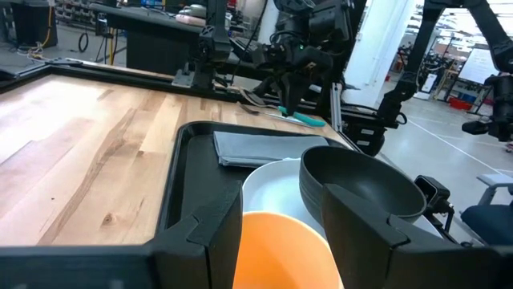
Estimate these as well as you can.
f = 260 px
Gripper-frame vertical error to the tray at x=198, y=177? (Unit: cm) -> 12.3 down
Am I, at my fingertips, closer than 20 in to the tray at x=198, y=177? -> yep
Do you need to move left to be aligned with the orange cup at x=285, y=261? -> nope
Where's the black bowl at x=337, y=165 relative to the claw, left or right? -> right
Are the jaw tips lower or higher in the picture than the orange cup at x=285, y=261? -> higher
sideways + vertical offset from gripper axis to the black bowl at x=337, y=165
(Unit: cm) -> 10.7 to the right, then 10.3 down
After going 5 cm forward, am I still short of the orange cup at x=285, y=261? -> yep
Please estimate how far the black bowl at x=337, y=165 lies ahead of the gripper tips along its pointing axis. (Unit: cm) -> 25.9
